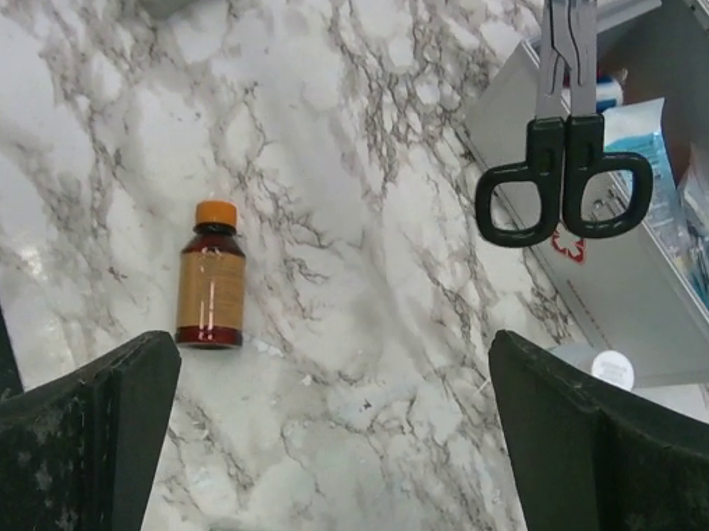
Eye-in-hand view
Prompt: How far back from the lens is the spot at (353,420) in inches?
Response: 15.3

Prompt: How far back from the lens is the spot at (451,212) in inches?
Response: 17.6

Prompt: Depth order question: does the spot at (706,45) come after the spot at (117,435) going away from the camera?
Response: Yes.

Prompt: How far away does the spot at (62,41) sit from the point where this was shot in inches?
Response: 16.6

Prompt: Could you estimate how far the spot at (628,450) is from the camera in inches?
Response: 2.9

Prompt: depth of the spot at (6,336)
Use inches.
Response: 14.2

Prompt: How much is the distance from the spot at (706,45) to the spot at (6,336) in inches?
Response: 21.2

